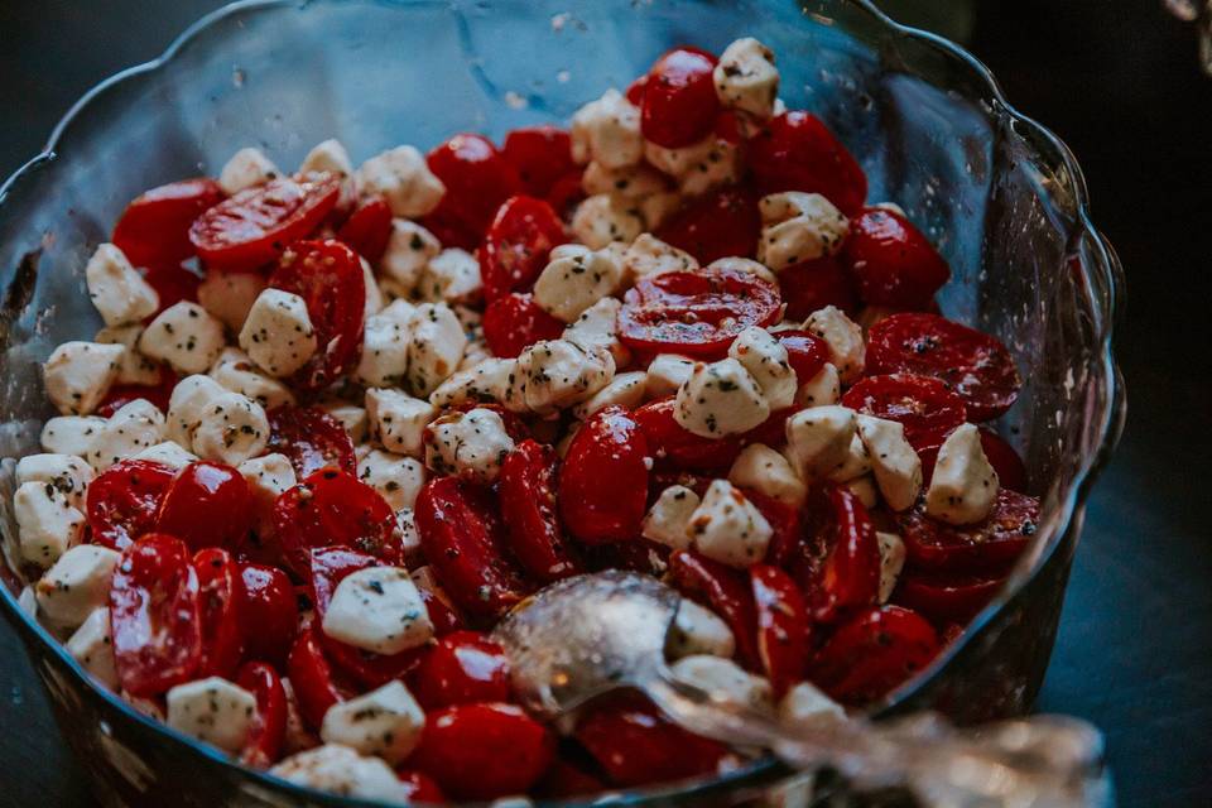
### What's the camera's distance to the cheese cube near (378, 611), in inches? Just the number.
14.8

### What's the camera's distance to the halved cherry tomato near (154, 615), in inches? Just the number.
15.0

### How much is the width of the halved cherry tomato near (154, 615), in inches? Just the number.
0.7

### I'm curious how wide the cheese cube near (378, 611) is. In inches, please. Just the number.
0.8

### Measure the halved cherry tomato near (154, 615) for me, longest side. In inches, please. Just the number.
1.2

